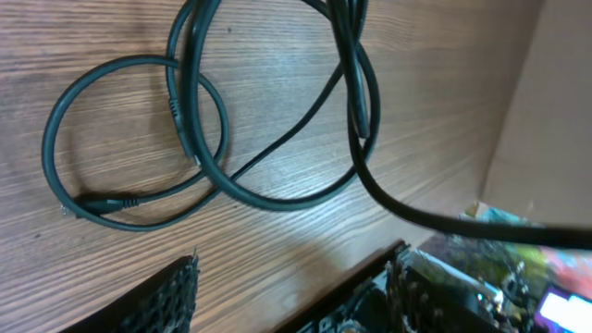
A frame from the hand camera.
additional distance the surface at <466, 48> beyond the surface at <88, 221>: 26 centimetres.
